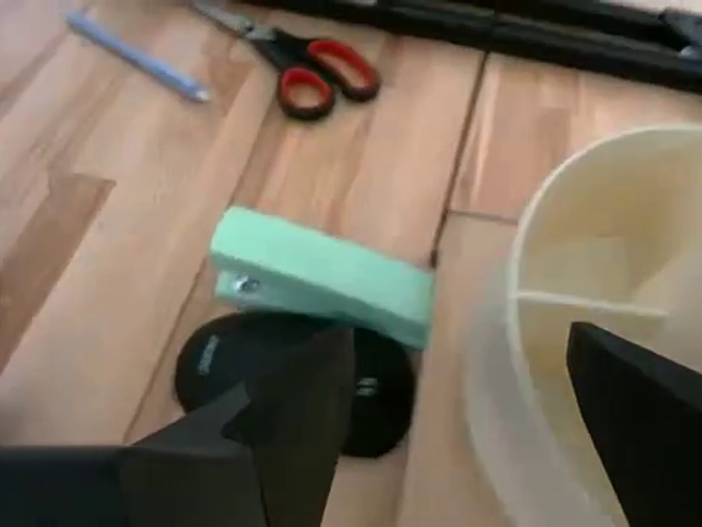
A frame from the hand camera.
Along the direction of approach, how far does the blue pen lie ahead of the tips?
29.6 cm

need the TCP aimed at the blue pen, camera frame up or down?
up

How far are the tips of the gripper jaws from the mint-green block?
12.5 cm

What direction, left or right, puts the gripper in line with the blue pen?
left

